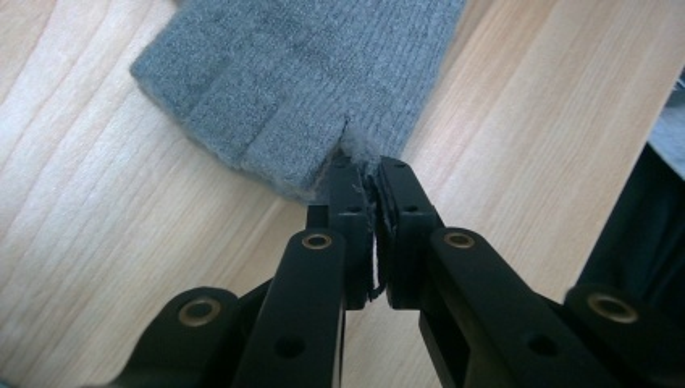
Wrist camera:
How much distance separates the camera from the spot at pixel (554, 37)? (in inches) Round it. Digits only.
7
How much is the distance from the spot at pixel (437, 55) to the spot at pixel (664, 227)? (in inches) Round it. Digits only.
7
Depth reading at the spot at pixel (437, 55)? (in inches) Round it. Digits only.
6
